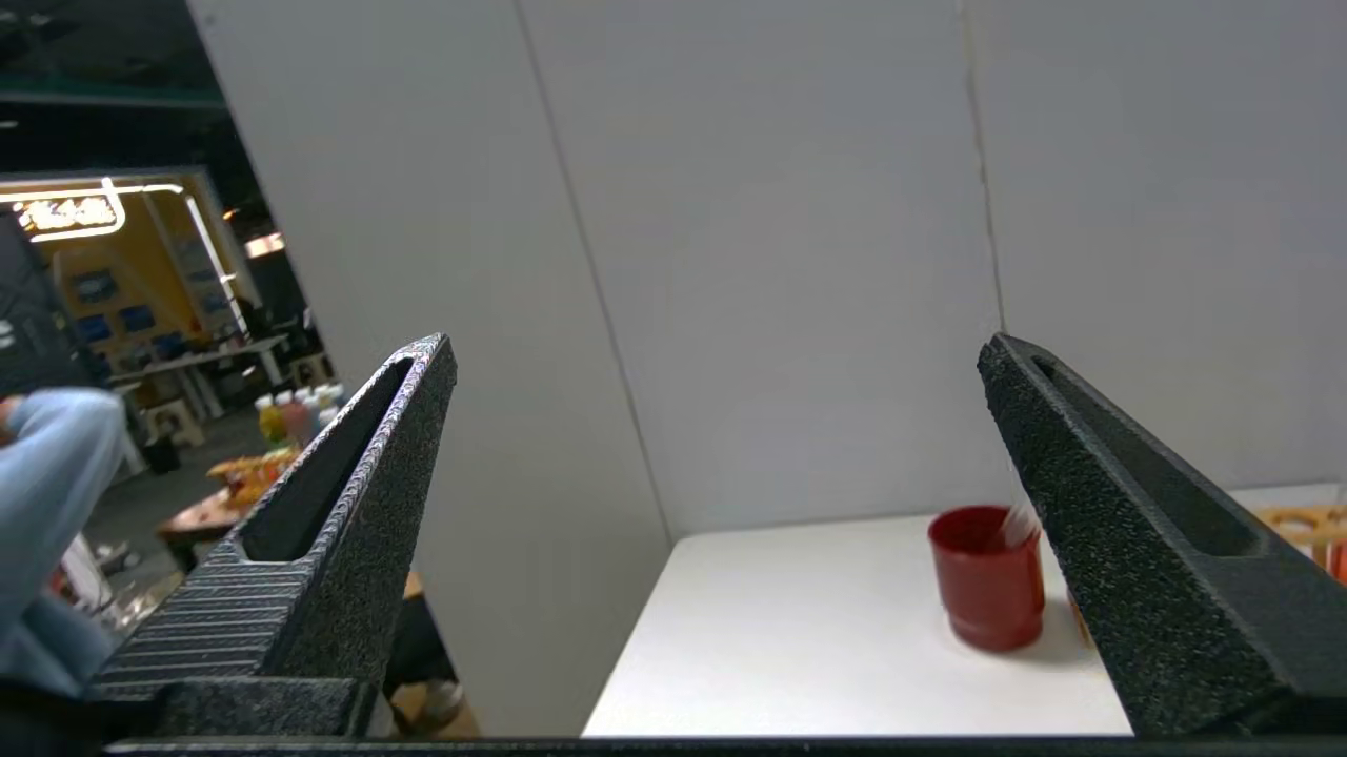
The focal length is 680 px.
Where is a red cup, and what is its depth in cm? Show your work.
Position in the image: (989, 574)
Edges: (981, 505), (992, 650)
Size in pixels = √((992 − 981)² + (650 − 505)²) = 145 px
True size ≈ 11.2 cm
Distance = focal length × true size / size in pixels = 680 × 11.2 / 145 = 52.5 cm
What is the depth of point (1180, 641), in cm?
7.2
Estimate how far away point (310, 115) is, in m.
0.782
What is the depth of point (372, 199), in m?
0.803
